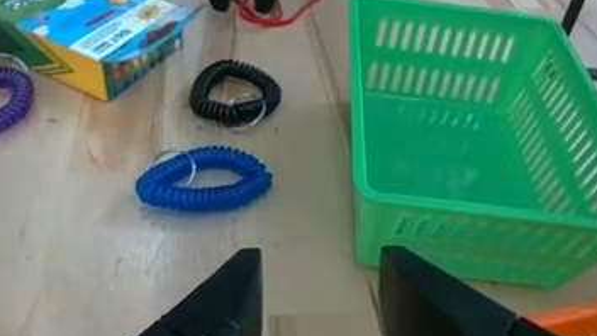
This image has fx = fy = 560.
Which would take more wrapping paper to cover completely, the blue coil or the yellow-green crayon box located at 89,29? the yellow-green crayon box
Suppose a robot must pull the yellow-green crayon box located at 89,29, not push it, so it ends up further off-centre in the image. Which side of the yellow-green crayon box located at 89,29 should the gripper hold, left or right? left
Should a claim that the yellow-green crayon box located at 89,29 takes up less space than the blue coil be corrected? yes
